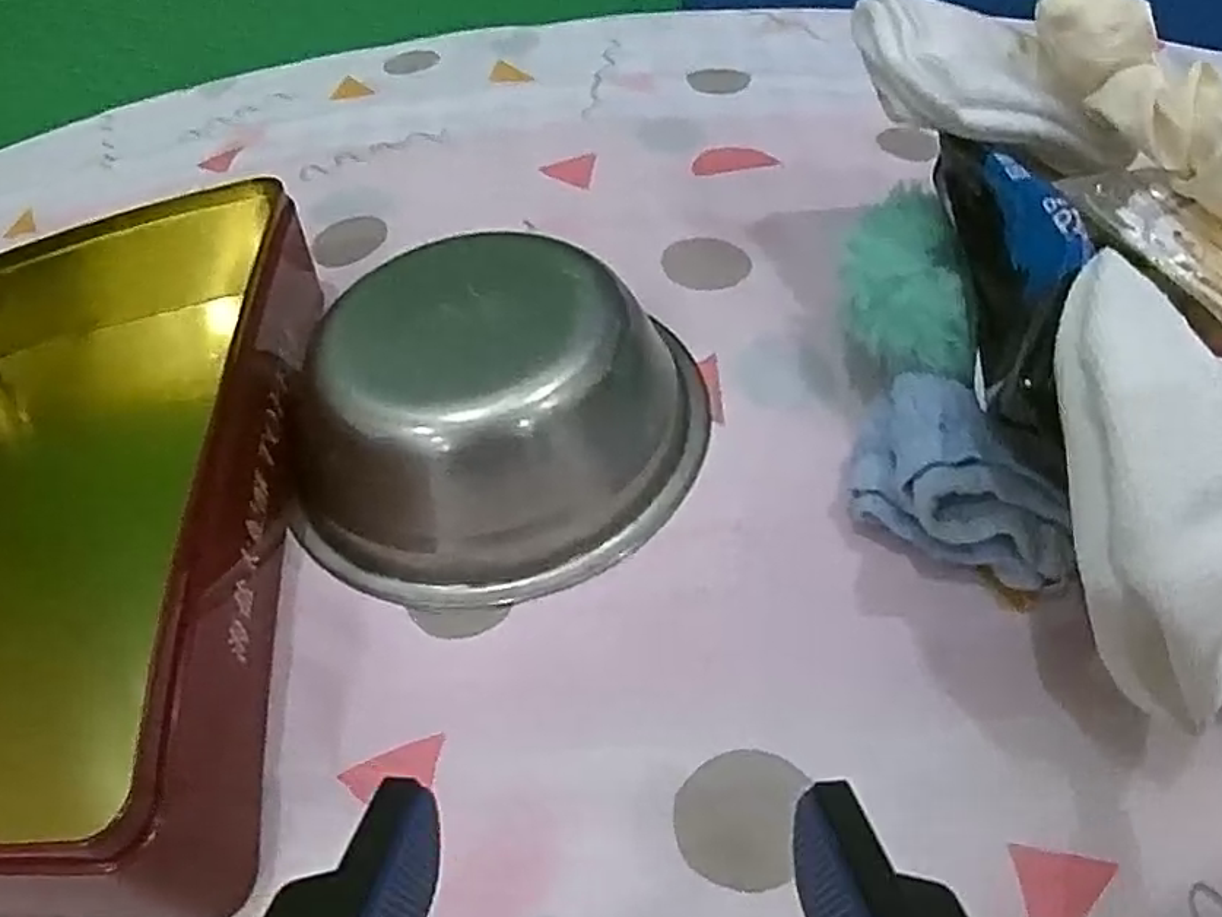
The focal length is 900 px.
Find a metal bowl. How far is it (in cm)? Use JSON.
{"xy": [501, 428], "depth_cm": 21.5}
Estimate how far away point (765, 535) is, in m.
0.235
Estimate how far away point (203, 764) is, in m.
0.169
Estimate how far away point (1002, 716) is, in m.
0.197
